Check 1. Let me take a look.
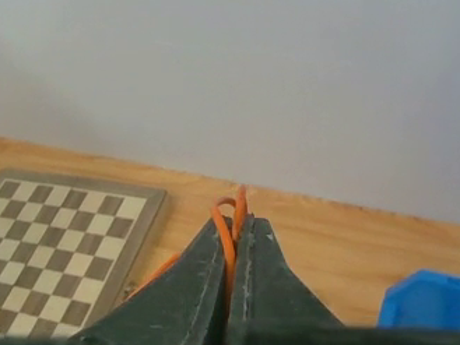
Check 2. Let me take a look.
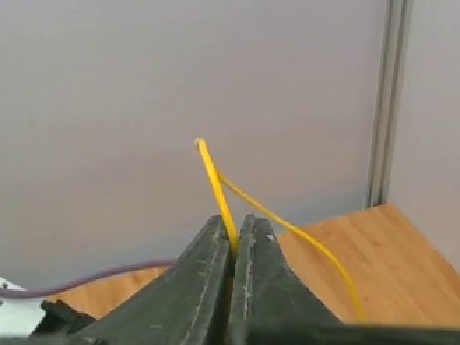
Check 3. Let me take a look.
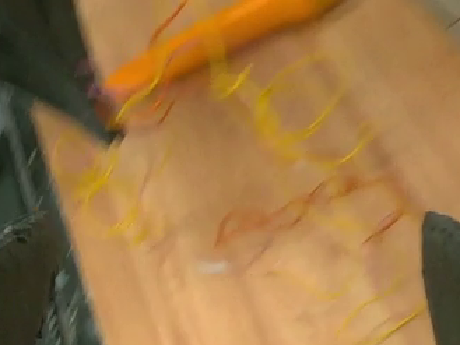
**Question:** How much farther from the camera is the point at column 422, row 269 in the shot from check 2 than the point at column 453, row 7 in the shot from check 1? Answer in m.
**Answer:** 0.517 meters

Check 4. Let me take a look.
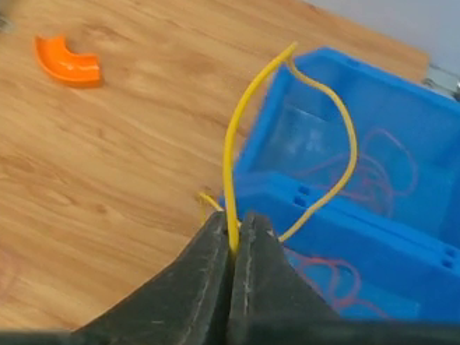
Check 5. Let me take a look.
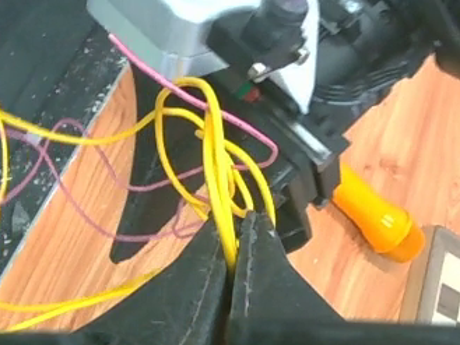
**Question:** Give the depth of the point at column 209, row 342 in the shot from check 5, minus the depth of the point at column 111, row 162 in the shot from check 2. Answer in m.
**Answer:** -0.863 meters

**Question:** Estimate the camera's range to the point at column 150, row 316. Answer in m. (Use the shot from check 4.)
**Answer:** 0.085 meters

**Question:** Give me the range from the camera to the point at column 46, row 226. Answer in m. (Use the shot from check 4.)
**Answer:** 0.591 meters

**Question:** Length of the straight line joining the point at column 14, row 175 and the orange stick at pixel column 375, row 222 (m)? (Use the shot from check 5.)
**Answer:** 0.314 meters

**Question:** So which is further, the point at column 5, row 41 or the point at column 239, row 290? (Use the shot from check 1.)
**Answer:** the point at column 5, row 41

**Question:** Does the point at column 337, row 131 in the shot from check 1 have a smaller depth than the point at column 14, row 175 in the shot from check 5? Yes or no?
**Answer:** no

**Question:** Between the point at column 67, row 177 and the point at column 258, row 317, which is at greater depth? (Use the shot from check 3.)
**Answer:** the point at column 67, row 177

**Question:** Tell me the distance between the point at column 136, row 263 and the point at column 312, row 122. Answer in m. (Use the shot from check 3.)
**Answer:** 0.187 meters

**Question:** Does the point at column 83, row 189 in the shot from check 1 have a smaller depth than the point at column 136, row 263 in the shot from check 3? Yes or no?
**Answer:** no

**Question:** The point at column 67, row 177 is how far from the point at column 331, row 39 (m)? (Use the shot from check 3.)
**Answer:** 0.272 meters

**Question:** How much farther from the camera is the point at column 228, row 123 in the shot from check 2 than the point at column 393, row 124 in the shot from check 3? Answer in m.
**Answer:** 0.530 meters

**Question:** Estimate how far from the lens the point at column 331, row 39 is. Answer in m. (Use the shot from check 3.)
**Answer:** 0.494 meters

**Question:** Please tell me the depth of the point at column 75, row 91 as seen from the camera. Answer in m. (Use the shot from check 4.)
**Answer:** 0.647 meters

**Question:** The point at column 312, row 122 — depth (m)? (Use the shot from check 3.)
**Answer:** 0.477 meters

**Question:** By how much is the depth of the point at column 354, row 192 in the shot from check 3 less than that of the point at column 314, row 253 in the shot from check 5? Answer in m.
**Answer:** 0.112 meters

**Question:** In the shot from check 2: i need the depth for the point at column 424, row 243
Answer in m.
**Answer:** 1.049 meters

